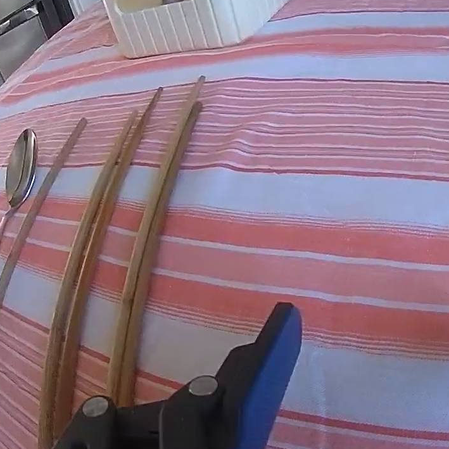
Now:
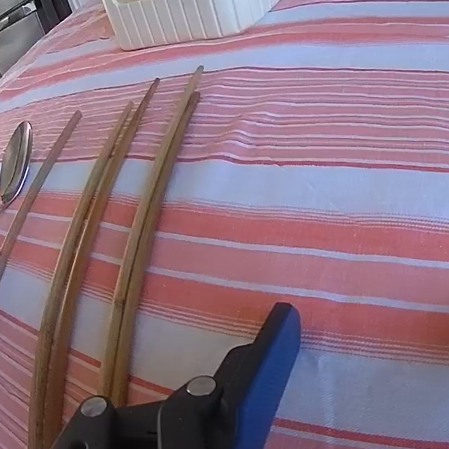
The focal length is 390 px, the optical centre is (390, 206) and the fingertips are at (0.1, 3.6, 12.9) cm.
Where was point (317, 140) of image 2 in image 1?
[314, 149]
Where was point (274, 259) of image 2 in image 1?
[273, 261]
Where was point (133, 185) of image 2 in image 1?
[139, 191]
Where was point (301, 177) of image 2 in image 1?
[298, 185]
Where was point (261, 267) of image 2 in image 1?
[261, 269]
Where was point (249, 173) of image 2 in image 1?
[249, 180]
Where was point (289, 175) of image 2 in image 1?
[286, 183]
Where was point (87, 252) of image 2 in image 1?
[96, 255]
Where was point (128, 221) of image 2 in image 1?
[134, 225]
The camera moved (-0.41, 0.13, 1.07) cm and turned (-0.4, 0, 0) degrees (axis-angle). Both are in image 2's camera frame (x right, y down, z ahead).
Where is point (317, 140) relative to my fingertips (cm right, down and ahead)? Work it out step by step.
Same point in image 1: (314, 149)
Lens distortion: small
Without the rotation = (314, 149) rotated by (0.4, 0, 0) degrees = (314, 146)
Disparity in y = 146 − 140 = 6 px, too small to triangulate
Depth by eye ≈ 18.1 cm
Right of the camera = (x − centre x) × depth / focal length = (317 − 390) × 18.1 / 390 = -3.4 cm
Down from the camera = (y − centre y) × depth / focal length = (140 − 206) × 18.1 / 390 = -3.1 cm
Offset = (right, down, depth) − fingertips = (-3.4, -3.1, 18.1) − (0.1, 3.6, 12.9) = (-3.5, -6.7, 5.2) cm
If I closed now, would that point be between the fingertips? no
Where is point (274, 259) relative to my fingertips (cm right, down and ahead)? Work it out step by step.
Same point in image 1: (273, 261)
Lens distortion: small
Without the rotation = (273, 261) rotated by (0.4, 0, 0) degrees = (273, 258)
Disparity in x = 273 − 274 = -1 px, too small to triangulate
Depth by eye ≈ 14.0 cm
Right of the camera ≈ -4.3 cm
Down from the camera ≈ 2.0 cm
Offset = (right, down, depth) − fingertips = (-4.3, 2.0, 14.0) − (0.1, 3.6, 12.9) = (-4.4, -1.6, 1.1) cm
If I closed now, would that point be between the fingertips? maybe
